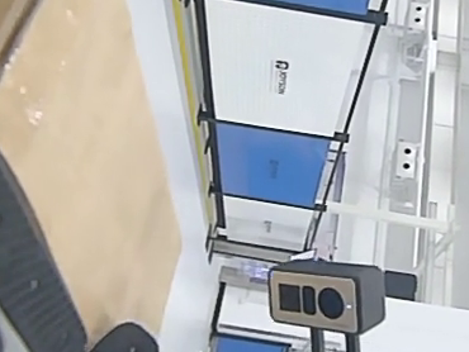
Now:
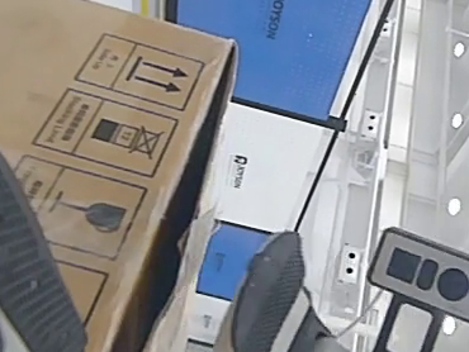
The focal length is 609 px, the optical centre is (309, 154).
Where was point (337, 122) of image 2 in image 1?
[377, 15]
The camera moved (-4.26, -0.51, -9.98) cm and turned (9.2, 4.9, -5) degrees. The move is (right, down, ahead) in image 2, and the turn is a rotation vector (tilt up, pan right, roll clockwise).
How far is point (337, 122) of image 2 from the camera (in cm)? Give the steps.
Match in image 1: (377, 15)
Lens distortion: small
With the camera's turn undone = (377, 15) rotated by (-9.2, -4.9, 5) degrees = (331, 120)
Parallax in x = 331 - 337 = -6 px, too small to triangulate
Depth: about 348.7 cm
